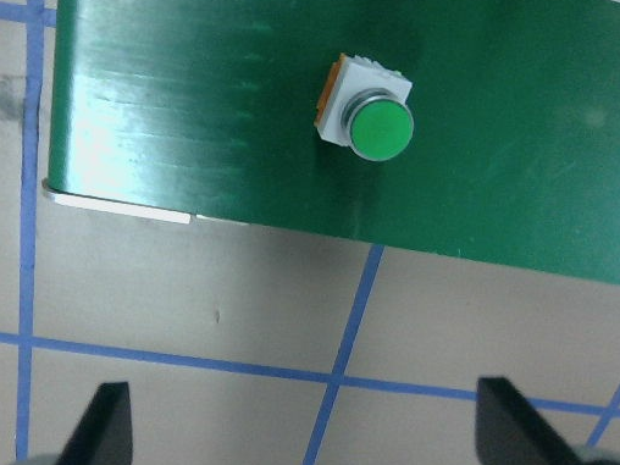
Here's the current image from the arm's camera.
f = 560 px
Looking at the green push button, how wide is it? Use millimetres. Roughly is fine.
28 millimeters
